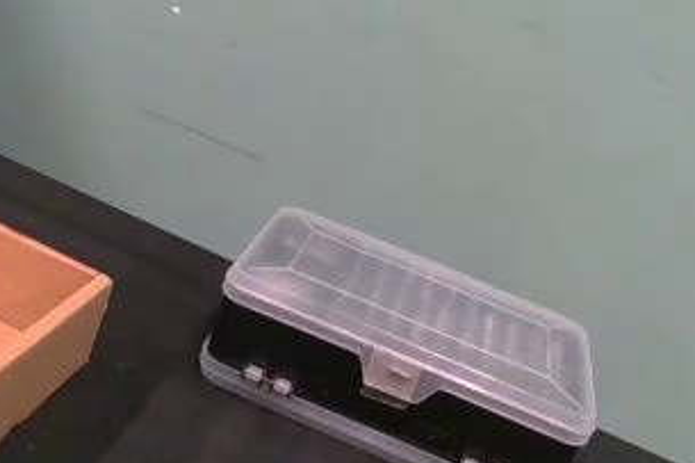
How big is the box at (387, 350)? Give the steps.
Physical size ~ 15.0 cm
Edge pixels: (226, 282), (588, 436)
Size in the image = sqrt((588 - 226)**2 + (436 - 282)**2) = 393 px
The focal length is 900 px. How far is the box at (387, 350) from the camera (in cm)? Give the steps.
Distance = focal length * physical size / size in the image = 900 * 15.0 / 393 = 34.4 cm
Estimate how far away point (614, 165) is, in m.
0.642
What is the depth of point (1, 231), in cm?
34.8
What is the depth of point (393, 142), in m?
0.693
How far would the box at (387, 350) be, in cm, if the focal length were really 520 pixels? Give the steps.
Distance = focal length * physical size / size in the image = 520 * 15.0 / 393 = 19.8 cm
